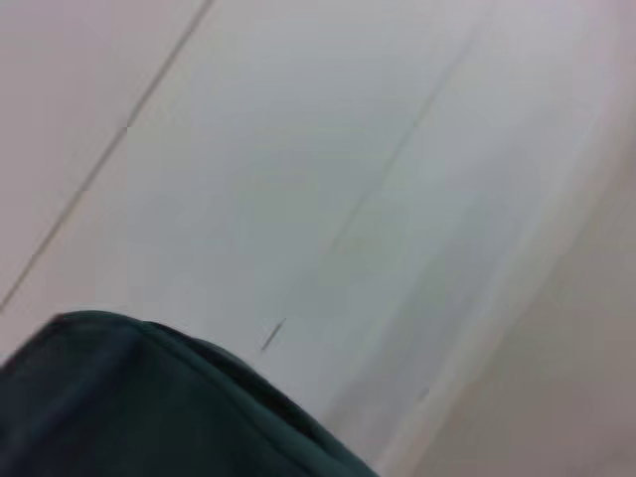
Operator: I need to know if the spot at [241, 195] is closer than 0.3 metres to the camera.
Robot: No
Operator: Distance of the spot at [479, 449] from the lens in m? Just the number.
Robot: 1.58
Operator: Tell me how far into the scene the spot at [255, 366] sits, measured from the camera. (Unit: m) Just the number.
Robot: 0.81
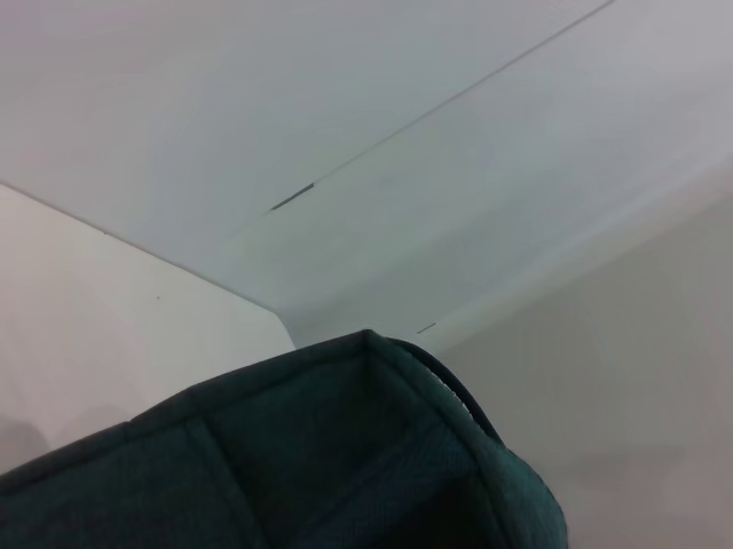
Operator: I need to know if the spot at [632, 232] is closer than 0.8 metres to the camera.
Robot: No
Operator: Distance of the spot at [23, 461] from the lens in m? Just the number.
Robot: 0.33
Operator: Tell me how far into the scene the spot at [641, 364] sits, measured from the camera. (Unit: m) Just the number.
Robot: 1.48
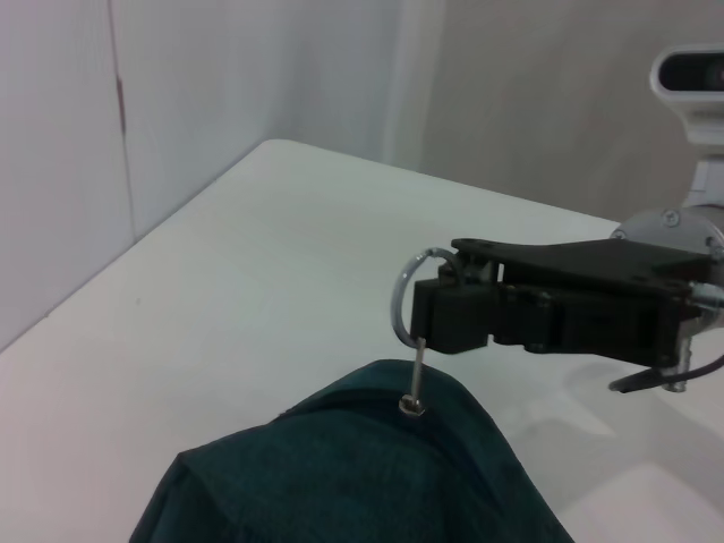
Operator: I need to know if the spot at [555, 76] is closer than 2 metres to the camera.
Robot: Yes
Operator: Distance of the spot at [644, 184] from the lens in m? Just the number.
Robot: 1.43
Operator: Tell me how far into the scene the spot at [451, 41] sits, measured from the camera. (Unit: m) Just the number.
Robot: 1.39
